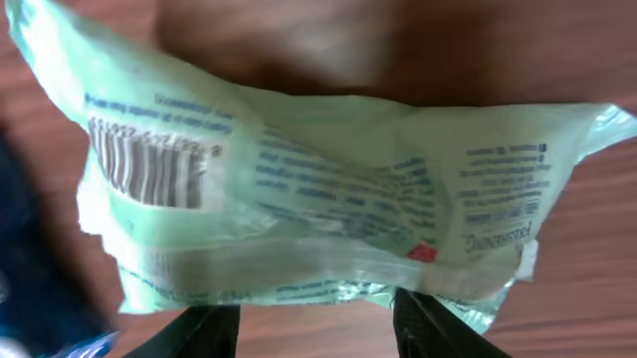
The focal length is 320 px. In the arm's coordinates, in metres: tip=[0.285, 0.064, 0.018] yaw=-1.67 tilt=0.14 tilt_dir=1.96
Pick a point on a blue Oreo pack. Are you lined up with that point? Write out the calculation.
Blue Oreo pack: pixel (52, 324)
Going straight down, the gripper lands at: (314, 295)
Offset right in the image ≈ -0.121 m
Offset up in the image ≈ -0.050 m
Image right, in the arm's axes = (cos(yaw), sin(yaw)) = (cos(-1.67), sin(-1.67)) = (-0.099, -0.995)
Image up, in the arm's axes = (-sin(yaw), cos(yaw)) = (0.995, -0.099)
Move = offset right × image right + offset up × image up = -0.121 × (-0.099, -0.995) + (-0.050) × (0.995, -0.099) = (-0.038, 0.125) m
Goal = tip + move = (0.285, 0.064) + (-0.038, 0.125) = (0.247, 0.189) m
Length of the move = √((-0.038)² + 0.125²) = 0.131 m
Lined up (within 0.02 m)? 0.131 ≥ 0.02, so no
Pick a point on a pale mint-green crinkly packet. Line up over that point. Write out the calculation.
Pale mint-green crinkly packet: pixel (425, 174)
Going straight down, the gripper lands at: (314, 295)
Offset right in the image ≈ 0.029 m
Offset up in the image ≈ 0.035 m
Image right, in the arm's axes = (cos(yaw), sin(yaw)) = (cos(-1.67), sin(-1.67)) = (-0.099, -0.995)
Image up, in the arm's axes = (-sin(yaw), cos(yaw)) = (0.995, -0.099)
Move = offset right × image right + offset up × image up = 0.029 × (-0.099, -0.995) + 0.035 × (0.995, -0.099) = (0.032, -0.032) m
Goal = tip + move = (0.285, 0.064) + (0.032, -0.032) = (0.317, 0.032) m
Length of the move = √(0.032² + (-0.032)²) = 0.045 m
Lined up already (within 0.02 m)? 0.045 ≥ 0.02, so no
